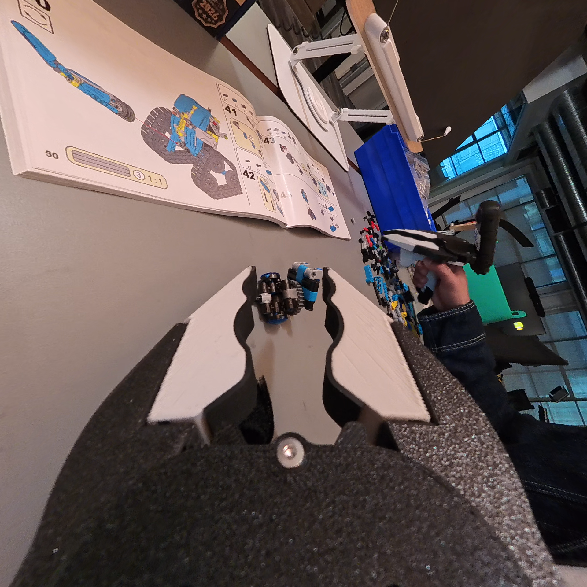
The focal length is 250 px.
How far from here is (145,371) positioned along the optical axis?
0.07 metres

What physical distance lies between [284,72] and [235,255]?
14.14 inches

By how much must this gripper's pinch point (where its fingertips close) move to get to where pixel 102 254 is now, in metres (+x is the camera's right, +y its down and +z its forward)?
(-0.091, -0.004, -0.035)

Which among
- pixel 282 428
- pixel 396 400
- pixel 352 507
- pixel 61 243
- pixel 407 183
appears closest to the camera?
pixel 352 507

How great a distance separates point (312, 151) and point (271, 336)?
324 millimetres

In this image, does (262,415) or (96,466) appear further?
(262,415)

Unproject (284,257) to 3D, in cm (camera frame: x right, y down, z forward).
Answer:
(-0.9, -3.5, 24.0)

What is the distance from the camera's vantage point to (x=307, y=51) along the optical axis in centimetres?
37.3

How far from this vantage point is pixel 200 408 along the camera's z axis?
6.3 cm

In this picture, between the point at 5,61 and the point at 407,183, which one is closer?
the point at 5,61

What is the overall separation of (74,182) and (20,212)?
0.090 feet

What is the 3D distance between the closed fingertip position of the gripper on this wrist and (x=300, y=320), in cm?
8.8

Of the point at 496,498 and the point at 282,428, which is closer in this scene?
the point at 496,498

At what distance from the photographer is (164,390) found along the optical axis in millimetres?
68

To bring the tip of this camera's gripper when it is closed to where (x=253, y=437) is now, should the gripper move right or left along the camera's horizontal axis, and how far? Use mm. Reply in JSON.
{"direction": "left", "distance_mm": 25}

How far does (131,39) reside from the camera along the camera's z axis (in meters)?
0.16

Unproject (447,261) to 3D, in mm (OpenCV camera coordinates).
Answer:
(278, -58, 444)

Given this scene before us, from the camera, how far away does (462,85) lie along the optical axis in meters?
0.39

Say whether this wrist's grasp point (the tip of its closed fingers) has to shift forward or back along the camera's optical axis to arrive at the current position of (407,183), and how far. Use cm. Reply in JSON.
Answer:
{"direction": "forward", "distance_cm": 39.2}

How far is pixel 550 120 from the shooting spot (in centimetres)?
455.9

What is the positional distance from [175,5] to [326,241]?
261 millimetres

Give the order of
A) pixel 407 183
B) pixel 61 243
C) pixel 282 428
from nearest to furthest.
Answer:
pixel 61 243, pixel 282 428, pixel 407 183

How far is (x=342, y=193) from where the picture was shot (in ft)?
1.45

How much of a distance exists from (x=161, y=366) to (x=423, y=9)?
447 mm

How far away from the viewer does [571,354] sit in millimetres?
4935

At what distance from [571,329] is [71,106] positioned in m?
7.54

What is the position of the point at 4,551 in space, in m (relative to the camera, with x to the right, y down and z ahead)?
(-0.088, 0.078, 0.075)
